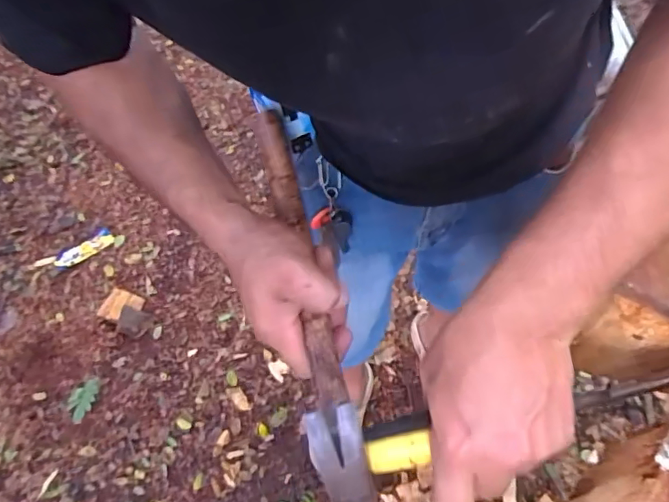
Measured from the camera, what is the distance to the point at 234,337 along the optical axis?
1349 mm

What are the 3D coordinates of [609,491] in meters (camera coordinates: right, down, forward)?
(0.153, 0.134, 0.279)

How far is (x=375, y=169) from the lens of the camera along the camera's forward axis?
0.545 meters

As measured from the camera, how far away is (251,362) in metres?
1.307

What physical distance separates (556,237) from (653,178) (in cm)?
5.3

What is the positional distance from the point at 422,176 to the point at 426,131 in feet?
0.511

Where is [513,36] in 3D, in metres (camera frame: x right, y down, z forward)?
(0.103, -0.124, 0.290)

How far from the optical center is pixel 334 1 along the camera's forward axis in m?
0.273

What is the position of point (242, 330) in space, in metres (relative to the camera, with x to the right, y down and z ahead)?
(-0.245, 0.214, 1.345)

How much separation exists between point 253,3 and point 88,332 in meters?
1.302

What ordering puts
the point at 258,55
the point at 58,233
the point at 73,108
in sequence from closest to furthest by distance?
1. the point at 258,55
2. the point at 73,108
3. the point at 58,233

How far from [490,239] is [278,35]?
45.6cm

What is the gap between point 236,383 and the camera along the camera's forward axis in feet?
4.186

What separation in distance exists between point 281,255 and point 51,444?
1155mm

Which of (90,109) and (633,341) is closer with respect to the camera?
(633,341)

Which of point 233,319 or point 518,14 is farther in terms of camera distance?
point 233,319

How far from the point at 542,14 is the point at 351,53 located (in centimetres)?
11.0

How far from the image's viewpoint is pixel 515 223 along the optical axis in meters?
0.648

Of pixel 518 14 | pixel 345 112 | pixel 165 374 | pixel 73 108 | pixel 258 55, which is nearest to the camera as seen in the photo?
pixel 518 14

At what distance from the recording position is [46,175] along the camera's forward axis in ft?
5.609

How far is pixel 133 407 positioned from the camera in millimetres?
1242

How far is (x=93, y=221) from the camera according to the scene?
62.14 inches

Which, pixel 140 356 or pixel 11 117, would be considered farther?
pixel 11 117
